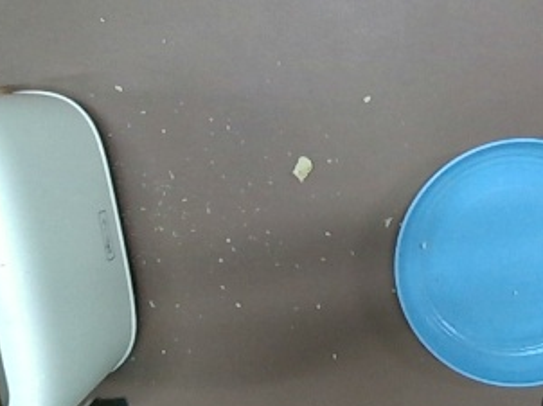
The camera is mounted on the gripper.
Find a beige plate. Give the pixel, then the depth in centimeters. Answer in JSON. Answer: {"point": null, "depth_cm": null}
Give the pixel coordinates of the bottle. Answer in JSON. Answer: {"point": null}
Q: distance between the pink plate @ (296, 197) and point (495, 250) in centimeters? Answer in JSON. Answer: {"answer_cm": null}
Estimate the camera's range to the blue plate. I need it in centimeters. Answer in JSON. Answer: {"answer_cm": 54.3}
